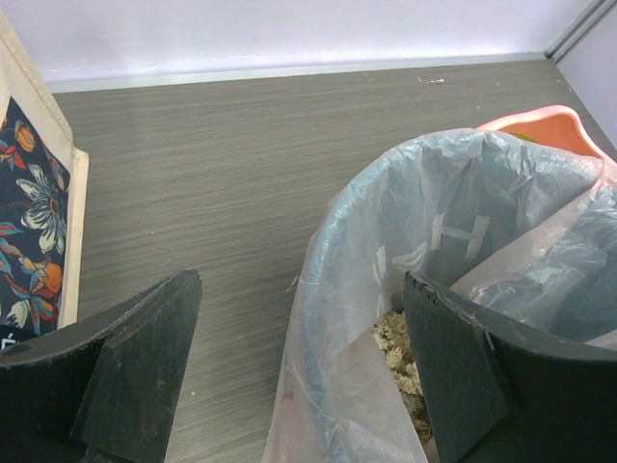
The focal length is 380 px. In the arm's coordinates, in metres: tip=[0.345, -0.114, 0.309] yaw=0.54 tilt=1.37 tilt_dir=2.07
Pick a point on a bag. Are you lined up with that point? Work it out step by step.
Bag: pixel (504, 217)
Spot straight below the gripper: (295, 290)
Error right in the image ≈ 0.151 m
Error up in the image ≈ 0.075 m
Image right, in the arm's axes = (cos(yaw), sin(yaw)) = (cos(0.54), sin(0.54)) = (0.858, 0.514)
Image up, in the arm's axes = (-sin(yaw), cos(yaw)) = (-0.514, 0.858)
Move = error right × image right + error up × image up = 0.151 × (0.858, 0.514) + 0.075 × (-0.514, 0.858) = (0.091, 0.142) m
Goal = tip + move = (0.345, -0.114) + (0.091, 0.142) = (0.436, 0.028) m
Distance to move = √(0.091² + 0.142²) = 0.169 m
Lined up (within 0.02 m)? 0.169 ≥ 0.02, so no
